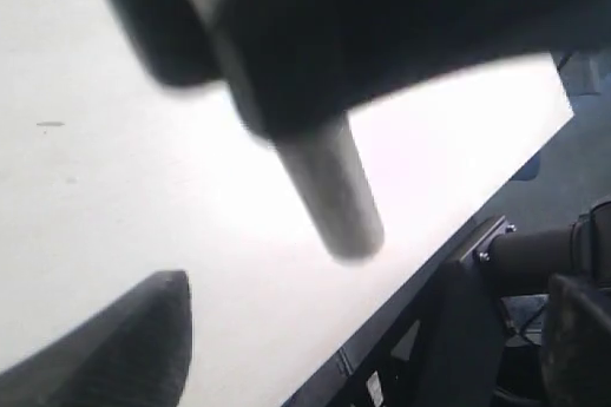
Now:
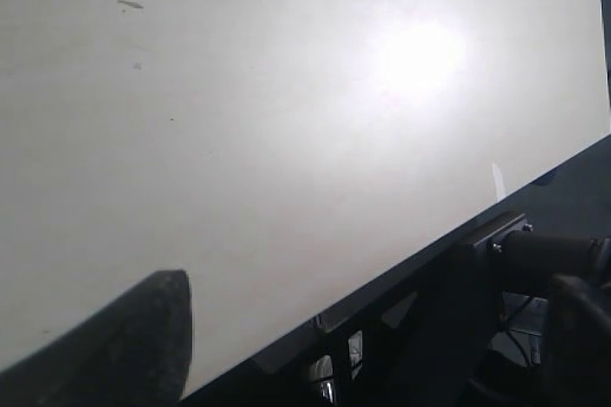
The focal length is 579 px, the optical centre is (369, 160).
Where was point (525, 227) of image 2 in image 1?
[508, 228]
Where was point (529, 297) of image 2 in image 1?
[530, 297]
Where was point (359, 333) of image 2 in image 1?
[374, 374]
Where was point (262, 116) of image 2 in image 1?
[217, 193]
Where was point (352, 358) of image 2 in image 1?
[374, 400]
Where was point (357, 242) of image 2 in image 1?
[343, 288]
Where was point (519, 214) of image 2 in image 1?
[499, 217]
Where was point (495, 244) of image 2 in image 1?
[482, 253]
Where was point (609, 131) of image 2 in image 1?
[570, 115]
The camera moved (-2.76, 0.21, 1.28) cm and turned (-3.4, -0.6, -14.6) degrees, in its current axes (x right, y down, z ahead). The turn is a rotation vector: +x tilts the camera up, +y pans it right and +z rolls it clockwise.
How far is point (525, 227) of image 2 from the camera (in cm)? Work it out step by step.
Same point in image 1: (508, 228)
Lens distortion: small
Without the rotation = (508, 228) rotated by (3.4, 0.6, 14.6) degrees = (496, 227)
Parallax in x = 496 - 525 = -29 px
Pixels from centre = 496 - 369 = 127 px
Depth = (focal length × move right - pixels from centre × move ahead) / parallax = (579 × (-2.76) - 127 × 1.28) / (-29) = (-1598.04 - 162.56) / (-29) = -1760.6 / (-29) = 60.7 cm
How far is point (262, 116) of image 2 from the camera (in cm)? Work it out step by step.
Same point in image 1: (217, 193)
Lens distortion: small
Without the rotation = (217, 193) rotated by (3.4, 0.6, 14.6) degrees = (224, 120)
Parallax in x = 224 - 262 = -38 px
Pixels from centre = 224 - 369 = -145 px
Depth = (focal length × move right - pixels from centre × move ahead) / parallax = (579 × (-2.76) - (-145) × 1.28) / (-38) = (-1598.04 - (-185.6)) / (-38) = -1412.44 / (-38) = 37.2 cm
